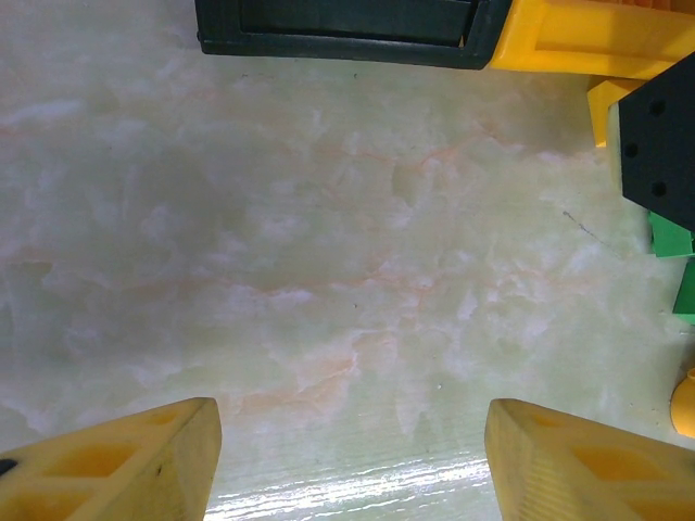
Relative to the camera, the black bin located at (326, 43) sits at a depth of 166 mm.
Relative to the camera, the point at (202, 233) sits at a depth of 179 mm.
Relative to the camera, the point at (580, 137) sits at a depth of 228 mm.
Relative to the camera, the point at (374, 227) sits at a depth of 196 mm.
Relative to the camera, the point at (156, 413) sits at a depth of 83 mm.
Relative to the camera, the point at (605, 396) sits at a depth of 215 mm.
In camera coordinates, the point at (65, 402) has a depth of 161 mm.
